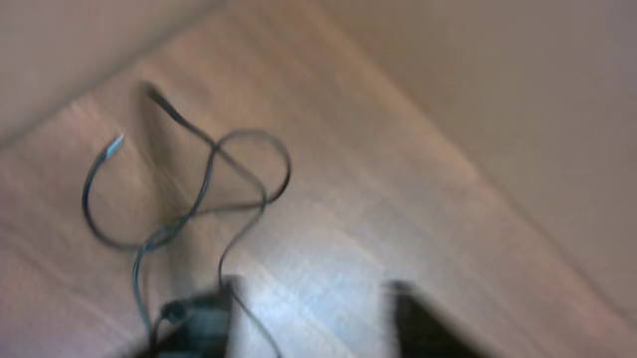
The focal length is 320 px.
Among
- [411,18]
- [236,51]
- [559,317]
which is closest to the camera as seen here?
[411,18]

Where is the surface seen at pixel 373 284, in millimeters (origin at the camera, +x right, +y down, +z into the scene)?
(80, 155, 476)

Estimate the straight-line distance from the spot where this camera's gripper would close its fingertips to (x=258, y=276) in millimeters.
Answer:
364

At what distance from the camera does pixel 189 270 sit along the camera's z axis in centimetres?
41.6

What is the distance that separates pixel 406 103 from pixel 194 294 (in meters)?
0.448

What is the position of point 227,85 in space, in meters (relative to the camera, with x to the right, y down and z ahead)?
(-0.139, -0.143, 0.488)

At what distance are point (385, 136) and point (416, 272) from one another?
0.224 meters

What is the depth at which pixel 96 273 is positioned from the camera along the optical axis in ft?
1.274

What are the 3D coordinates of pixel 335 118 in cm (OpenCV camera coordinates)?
(2.6, -9.8, 52.3)

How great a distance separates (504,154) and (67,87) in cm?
63.9

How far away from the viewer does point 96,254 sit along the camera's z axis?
393mm

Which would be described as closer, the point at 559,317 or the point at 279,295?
the point at 279,295

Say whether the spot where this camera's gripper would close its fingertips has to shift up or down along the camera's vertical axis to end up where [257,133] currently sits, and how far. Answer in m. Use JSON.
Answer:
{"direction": "up", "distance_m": 0.102}

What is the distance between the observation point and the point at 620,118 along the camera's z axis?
1.226ft

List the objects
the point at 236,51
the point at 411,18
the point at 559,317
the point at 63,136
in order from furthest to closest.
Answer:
the point at 559,317, the point at 236,51, the point at 411,18, the point at 63,136

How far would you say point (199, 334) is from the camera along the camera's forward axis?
63 mm

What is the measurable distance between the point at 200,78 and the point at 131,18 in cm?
10.9

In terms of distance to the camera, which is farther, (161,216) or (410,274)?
(410,274)

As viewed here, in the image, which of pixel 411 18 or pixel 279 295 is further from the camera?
pixel 411 18

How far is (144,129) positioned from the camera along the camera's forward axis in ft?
1.446

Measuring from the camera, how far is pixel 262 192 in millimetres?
464

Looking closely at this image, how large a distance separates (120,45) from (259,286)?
376 millimetres

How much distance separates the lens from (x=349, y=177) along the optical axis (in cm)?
50.6

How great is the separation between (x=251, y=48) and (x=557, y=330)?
0.693 metres

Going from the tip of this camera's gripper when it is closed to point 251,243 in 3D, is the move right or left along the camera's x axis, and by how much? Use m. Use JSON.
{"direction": "left", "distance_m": 0.093}

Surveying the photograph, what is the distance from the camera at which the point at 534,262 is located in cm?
56.3

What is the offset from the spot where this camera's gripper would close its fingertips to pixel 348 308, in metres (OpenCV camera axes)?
(0.043, 0.150, 0.363)
